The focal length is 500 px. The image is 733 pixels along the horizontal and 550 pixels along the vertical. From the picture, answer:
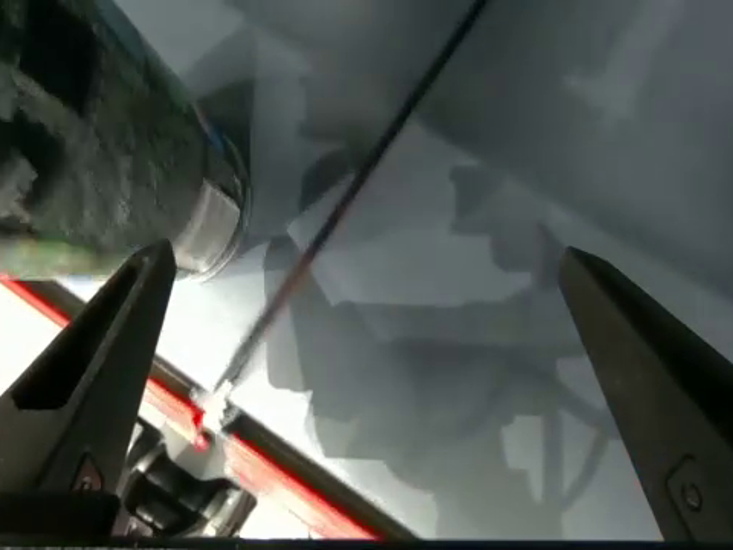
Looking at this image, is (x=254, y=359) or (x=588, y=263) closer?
(x=588, y=263)

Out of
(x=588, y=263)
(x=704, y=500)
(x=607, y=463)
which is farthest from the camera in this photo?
(x=607, y=463)

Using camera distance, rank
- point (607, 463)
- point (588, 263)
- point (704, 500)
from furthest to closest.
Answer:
point (607, 463) → point (588, 263) → point (704, 500)

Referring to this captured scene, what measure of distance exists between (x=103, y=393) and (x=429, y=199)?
5.68 inches

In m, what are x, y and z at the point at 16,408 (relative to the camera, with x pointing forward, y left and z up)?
(0.070, 0.052, -0.020)

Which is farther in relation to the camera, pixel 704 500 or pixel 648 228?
pixel 648 228

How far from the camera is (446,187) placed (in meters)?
0.198

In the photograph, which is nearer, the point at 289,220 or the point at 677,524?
the point at 677,524

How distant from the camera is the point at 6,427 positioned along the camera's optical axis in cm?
6.7

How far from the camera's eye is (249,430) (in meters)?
0.188

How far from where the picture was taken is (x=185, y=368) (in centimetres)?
18.9

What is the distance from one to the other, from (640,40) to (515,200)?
0.084 metres

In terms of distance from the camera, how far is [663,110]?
0.203 meters

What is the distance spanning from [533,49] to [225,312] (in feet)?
0.529

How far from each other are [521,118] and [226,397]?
0.158 metres

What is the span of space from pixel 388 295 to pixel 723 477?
0.419 feet

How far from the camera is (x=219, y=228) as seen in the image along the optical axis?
0.154m

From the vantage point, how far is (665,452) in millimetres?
87

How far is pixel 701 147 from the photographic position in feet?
0.659

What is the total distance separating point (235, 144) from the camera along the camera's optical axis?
19.3cm

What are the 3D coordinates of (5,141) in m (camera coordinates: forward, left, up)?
(0.064, 0.049, 0.018)

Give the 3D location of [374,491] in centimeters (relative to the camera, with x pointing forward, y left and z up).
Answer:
(18.6, -0.3, -8.0)

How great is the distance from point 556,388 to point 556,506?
0.042m
